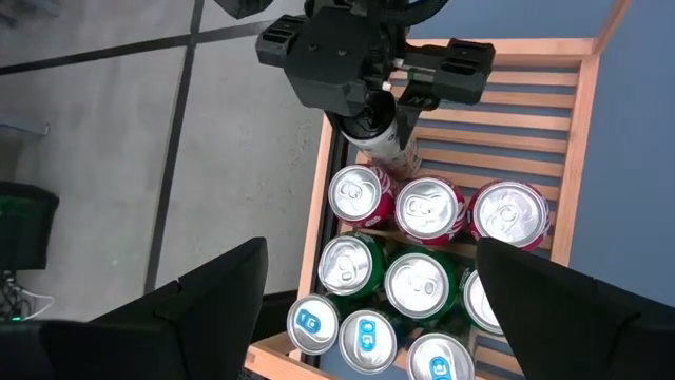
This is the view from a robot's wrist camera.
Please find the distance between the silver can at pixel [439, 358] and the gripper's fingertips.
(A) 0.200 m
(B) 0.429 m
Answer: (A)
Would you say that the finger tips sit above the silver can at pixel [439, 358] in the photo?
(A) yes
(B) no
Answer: (A)
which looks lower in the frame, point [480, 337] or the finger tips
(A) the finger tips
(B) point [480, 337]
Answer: (B)
